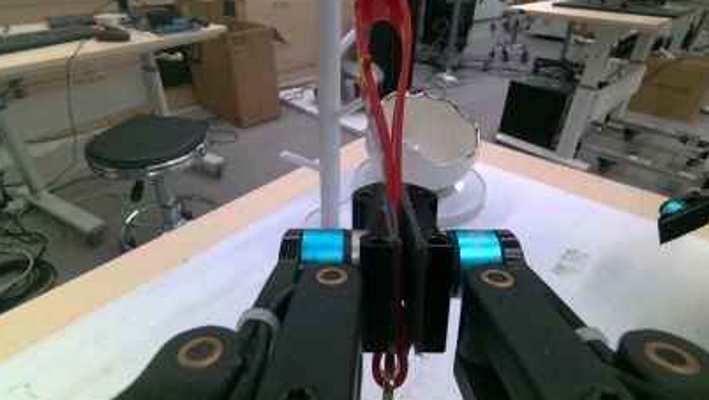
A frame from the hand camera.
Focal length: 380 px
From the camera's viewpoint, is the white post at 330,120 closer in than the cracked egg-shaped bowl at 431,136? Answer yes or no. yes
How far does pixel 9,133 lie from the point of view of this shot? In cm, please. 133.0 cm
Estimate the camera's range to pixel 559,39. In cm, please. 428.1 cm
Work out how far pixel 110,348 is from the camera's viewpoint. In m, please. 0.293 m
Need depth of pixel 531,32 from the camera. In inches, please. 177.0 in
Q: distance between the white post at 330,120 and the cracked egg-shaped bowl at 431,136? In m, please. 0.203 m
